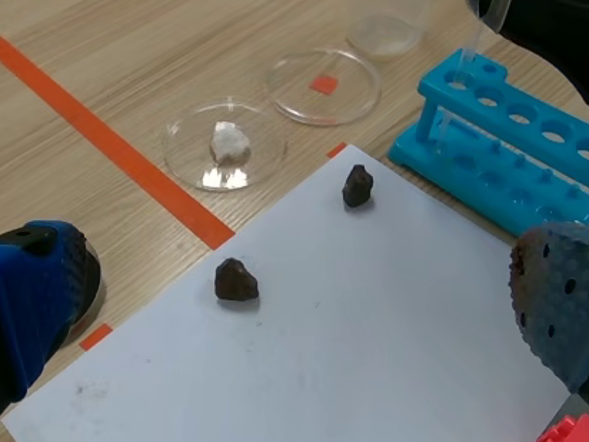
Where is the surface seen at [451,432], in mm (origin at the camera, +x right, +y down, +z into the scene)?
(83, 113, 302)

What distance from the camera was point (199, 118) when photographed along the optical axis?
44.6 cm

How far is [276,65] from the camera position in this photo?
0.489m

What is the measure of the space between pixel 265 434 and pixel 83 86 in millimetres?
328

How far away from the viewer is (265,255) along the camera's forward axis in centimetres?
36.7

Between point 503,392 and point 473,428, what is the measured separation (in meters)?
0.029

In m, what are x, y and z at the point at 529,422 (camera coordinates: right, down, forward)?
(0.126, 0.109, 0.307)

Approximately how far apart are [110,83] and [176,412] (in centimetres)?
29.4

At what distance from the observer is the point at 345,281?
358mm

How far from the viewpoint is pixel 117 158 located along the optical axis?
41.7 centimetres

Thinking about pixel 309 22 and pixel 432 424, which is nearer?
pixel 432 424

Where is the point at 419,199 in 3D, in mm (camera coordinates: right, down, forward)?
(86, -15, 401)

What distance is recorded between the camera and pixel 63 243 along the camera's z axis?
0.339 ft

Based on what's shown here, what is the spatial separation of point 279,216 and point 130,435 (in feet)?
0.560

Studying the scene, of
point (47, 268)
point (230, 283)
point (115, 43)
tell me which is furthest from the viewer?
point (115, 43)

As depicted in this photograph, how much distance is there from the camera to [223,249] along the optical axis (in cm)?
36.8

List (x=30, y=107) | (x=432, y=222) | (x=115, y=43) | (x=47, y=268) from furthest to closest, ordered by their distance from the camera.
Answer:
(x=115, y=43) > (x=30, y=107) > (x=432, y=222) > (x=47, y=268)

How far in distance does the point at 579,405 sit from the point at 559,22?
7.88 inches

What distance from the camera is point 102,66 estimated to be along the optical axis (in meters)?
0.485

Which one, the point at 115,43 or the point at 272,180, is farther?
the point at 115,43

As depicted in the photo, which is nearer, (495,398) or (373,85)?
(495,398)

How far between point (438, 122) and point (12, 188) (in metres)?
0.311

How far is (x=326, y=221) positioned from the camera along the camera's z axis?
15.19 inches
